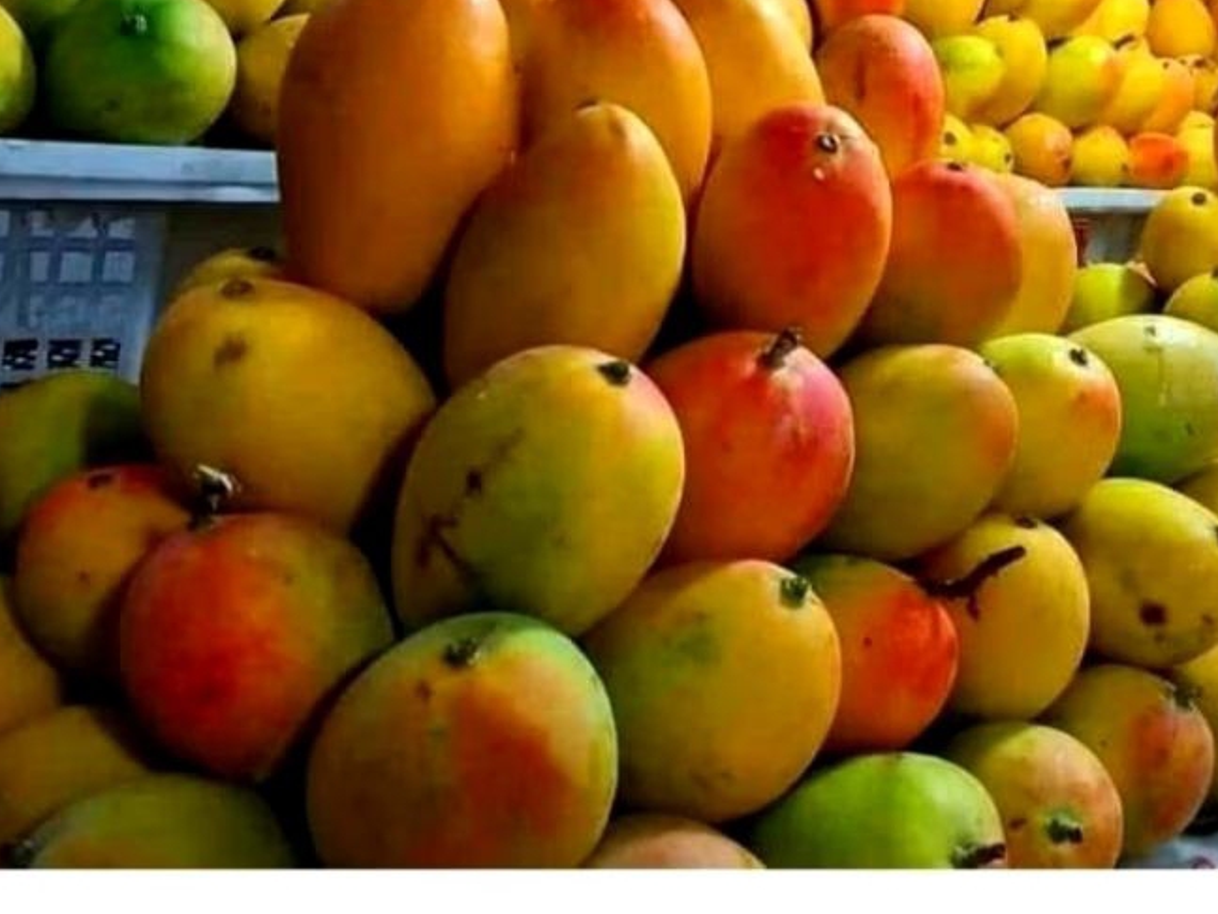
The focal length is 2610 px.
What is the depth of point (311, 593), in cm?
86.1
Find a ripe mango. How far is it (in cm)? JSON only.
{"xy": [277, 393], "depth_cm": 89.9}
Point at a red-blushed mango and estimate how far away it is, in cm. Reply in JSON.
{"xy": [403, 106], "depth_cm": 93.0}
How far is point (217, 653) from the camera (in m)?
0.846
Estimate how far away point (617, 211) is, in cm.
90.5
